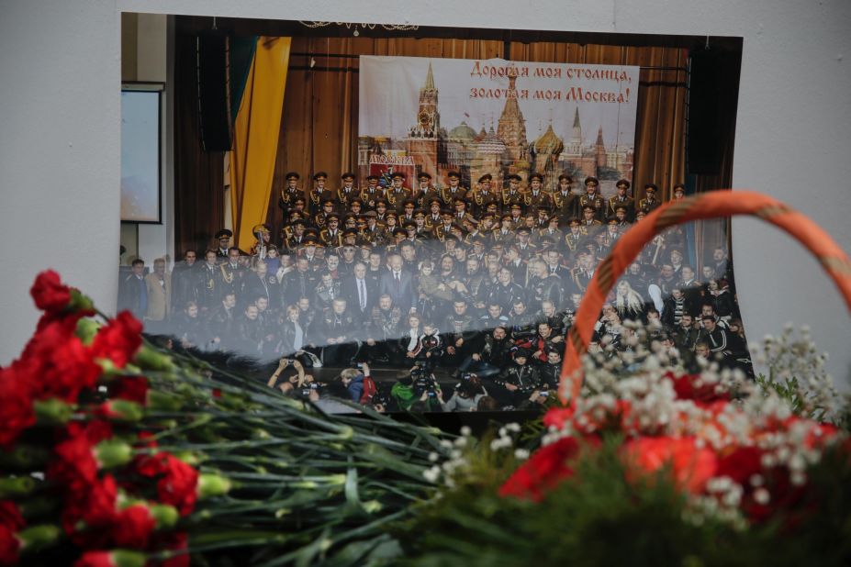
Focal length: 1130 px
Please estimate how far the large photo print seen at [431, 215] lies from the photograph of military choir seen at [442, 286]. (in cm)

Somewhere around 3.5 cm.

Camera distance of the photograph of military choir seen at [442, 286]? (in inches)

Estimated at 21.6 in.

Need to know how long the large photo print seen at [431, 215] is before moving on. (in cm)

It's about 28.8 cm long.

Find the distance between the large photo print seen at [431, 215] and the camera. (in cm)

I'd estimate 54.7 cm.

